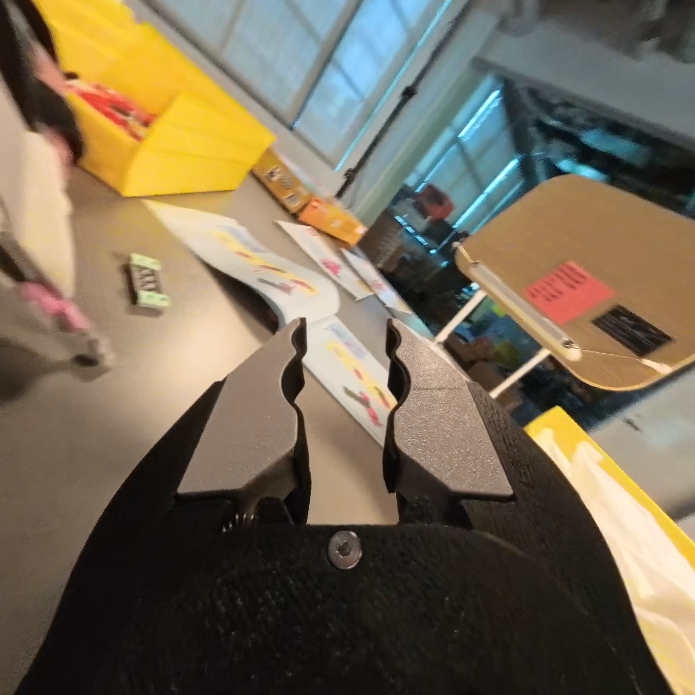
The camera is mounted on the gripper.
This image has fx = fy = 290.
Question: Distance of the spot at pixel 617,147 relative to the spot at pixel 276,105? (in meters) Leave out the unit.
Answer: 3.43

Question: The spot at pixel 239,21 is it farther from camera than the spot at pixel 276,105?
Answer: No

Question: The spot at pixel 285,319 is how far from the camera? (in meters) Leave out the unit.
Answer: 0.26

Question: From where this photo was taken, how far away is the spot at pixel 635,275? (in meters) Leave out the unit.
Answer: 0.38

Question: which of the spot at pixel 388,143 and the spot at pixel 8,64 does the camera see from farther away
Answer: spot at pixel 388,143

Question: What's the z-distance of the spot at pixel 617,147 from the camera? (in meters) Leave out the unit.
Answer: 2.96

